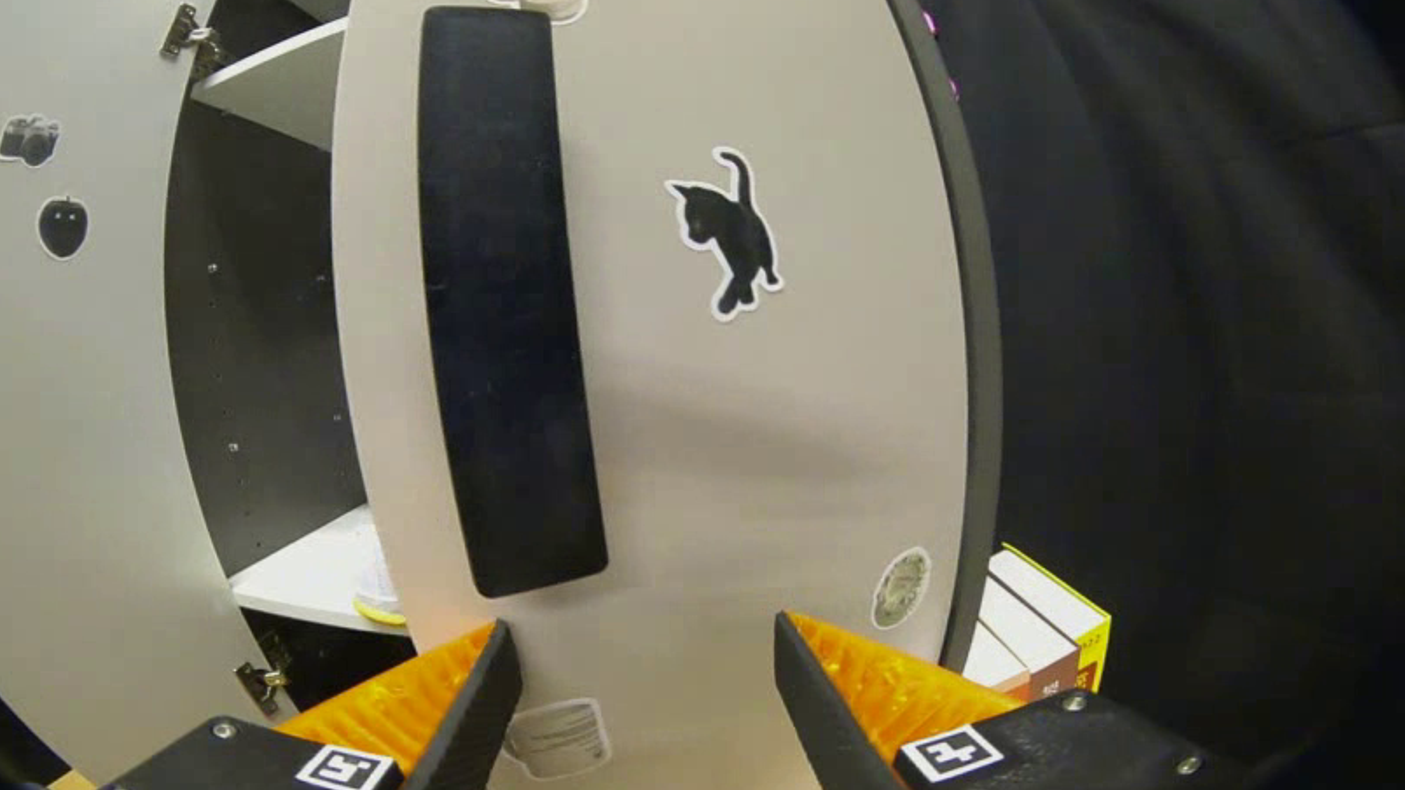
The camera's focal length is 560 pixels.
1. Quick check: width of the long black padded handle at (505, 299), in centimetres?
3.5 cm.
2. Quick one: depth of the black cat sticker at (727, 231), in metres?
0.158 m.
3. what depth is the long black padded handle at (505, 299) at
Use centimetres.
12.6 cm.
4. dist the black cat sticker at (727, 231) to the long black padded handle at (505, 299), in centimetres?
7.1 cm.
